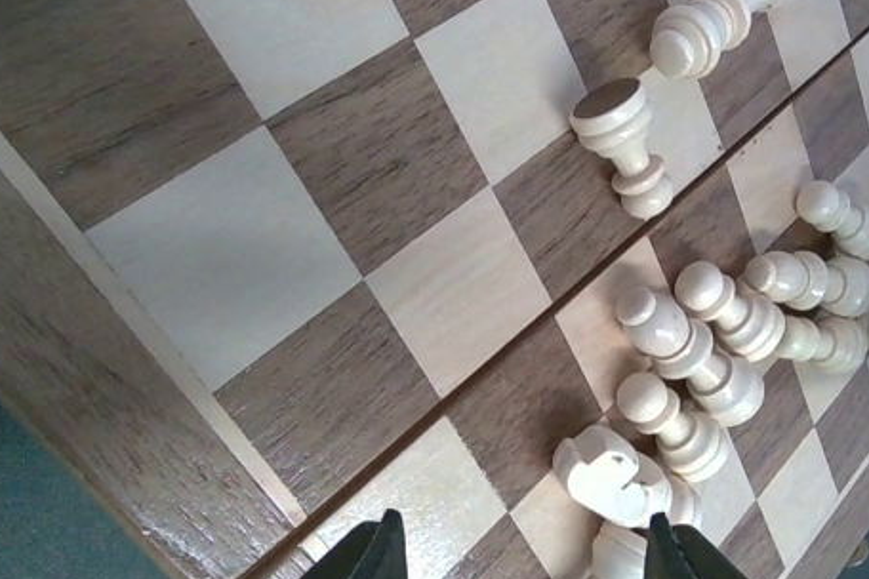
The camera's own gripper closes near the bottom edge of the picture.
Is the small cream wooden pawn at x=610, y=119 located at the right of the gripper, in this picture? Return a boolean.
True

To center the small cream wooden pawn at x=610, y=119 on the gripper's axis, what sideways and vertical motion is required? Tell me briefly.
You'd move 1.5 centimetres to the right and 4.2 centimetres up.

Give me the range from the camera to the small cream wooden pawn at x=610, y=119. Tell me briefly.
Close to 14.0 centimetres.

